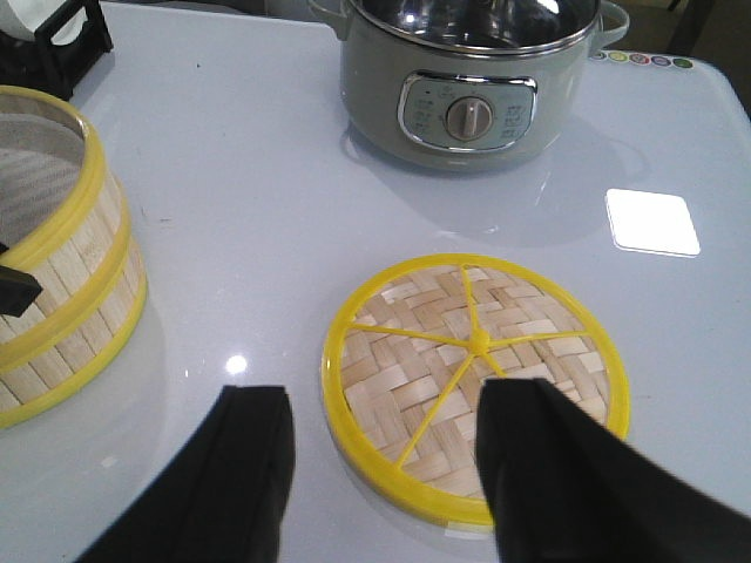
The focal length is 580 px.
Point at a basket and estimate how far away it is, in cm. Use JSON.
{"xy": [63, 205], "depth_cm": 34.7}
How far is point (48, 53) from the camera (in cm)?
59.4
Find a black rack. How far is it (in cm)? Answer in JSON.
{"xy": [40, 65], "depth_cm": 62.1}
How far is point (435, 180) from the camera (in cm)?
57.5
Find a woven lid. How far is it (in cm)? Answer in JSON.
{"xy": [441, 323], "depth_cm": 42.2}
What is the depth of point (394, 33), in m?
0.482
